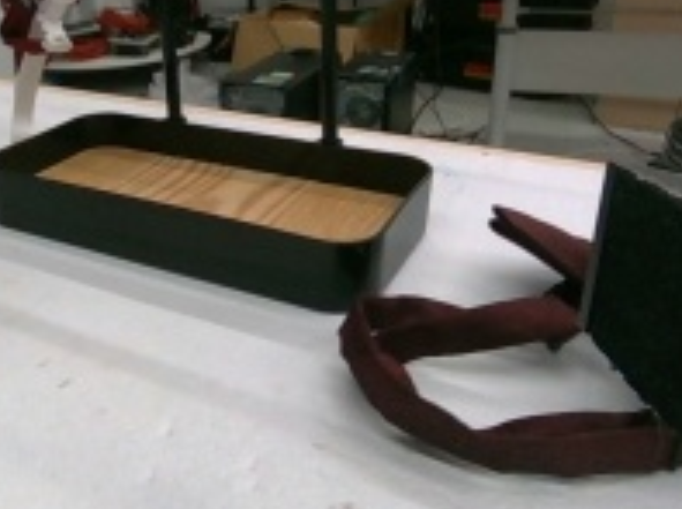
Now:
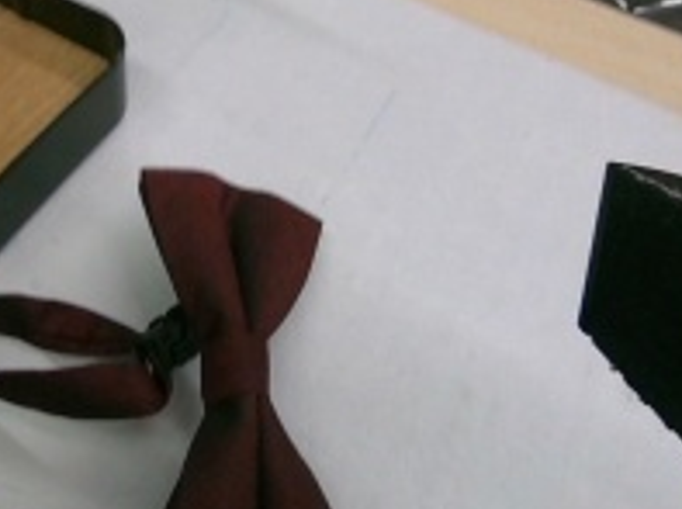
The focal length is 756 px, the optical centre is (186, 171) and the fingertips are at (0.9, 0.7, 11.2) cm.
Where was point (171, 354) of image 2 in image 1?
[571, 292]
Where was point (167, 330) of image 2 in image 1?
[562, 287]
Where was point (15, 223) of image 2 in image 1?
[394, 269]
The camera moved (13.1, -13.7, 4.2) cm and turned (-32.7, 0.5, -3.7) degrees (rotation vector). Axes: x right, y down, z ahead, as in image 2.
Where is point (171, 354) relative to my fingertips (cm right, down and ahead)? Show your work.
Match in image 1: (571, 292)
Lens distortion: small
Without the rotation = (571, 292) rotated by (32.7, -0.5, 3.7) degrees = (594, -131)
Parallax in y = -131 - 354 = -485 px
Pixels from centre = -131 - 171 = -302 px
Depth = (focal length × move down - pixels from centre × move ahead) / parallax = (756 × (-13.7) - (-302) × 4.2) / (-485) = (-10357.2 - (-1268.4)) / (-485) = -9088.8 / (-485) = 18.7 cm
Right of the camera = (x - centre x) × depth / focal length = (171 - 186) × 18.7 / 756 = -0.4 cm
Down from the camera = (y - centre y) × depth / focal length = (354 - 171) × 18.7 / 756 = 4.5 cm
Offset = (right, down, depth) - fingertips = (-0.4, 4.5, 18.7) - (0.9, 0.7, 11.2) = (-1.3, 3.8, 7.5) cm
Would closing now pinch that exact spot? no
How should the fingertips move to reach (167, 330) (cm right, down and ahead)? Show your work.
Match in image 1: (562, 287)
Lens distortion: small
Without the rotation = (562, 287) rotated by (32.7, -0.5, 3.7) degrees = (586, -137)
Parallax in y = -137 - 330 = -467 px
Pixels from centre = -137 - 171 = -308 px
Depth = (focal length × move down - pixels from centre × move ahead) / parallax = (756 × (-13.7) - (-308) × 4.2) / (-467) = (-10357.2 - (-1293.6)) / (-467) = -9063.6 / (-467) = 19.4 cm
Right of the camera = (x - centre x) × depth / focal length = (167 - 186) × 19.4 / 756 = -0.5 cm
Down from the camera = (y - centre y) × depth / focal length = (330 - 171) × 19.4 / 756 = 4.1 cm
Offset = (right, down, depth) - fingertips = (-0.5, 4.1, 19.4) - (0.9, 0.7, 11.2) = (-1.4, 3.4, 8.2) cm
Would closing now pinch that exact spot? no
